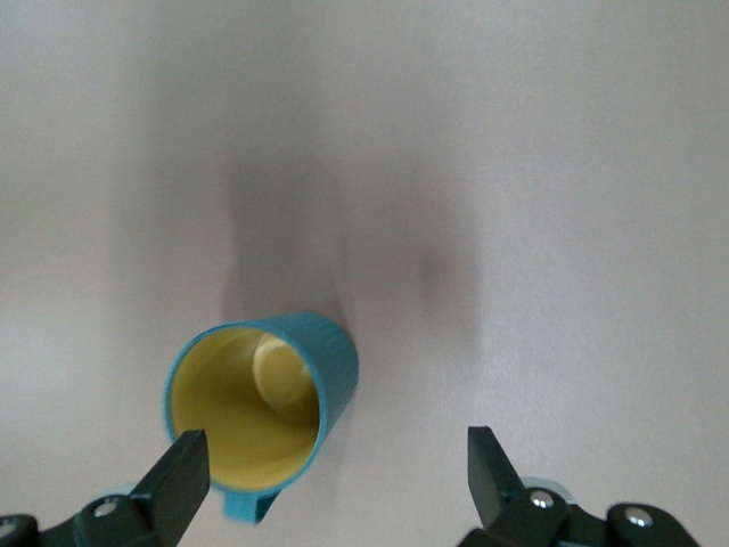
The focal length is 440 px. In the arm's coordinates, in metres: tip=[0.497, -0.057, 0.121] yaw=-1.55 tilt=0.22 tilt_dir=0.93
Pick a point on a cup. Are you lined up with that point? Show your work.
Cup: at (330, 365)
Spot straight below the gripper: (382, 371)
Gap right in the picture: about -0.020 m
Gap up in the picture: about 0.014 m
Picture right, in the arm's axes = (cos(yaw), sin(yaw)) = (cos(-1.55), sin(-1.55)) = (0.021, -1.000)
Picture up, in the arm's axes = (-sin(yaw), cos(yaw)) = (1.000, 0.021)
Move = gap right * picture right + gap up * picture up = -0.020 * (0.021, -1.000) + 0.014 * (1.000, 0.021) = (0.014, 0.020) m
Target = tip + move = (0.497, -0.057) + (0.014, 0.020) = (0.511, -0.037) m
Length of the move = sqrt(0.014^2 + 0.020^2) = 0.024 m
Lined up (within 0.02 m)? 0.024 >= 0.02, so no
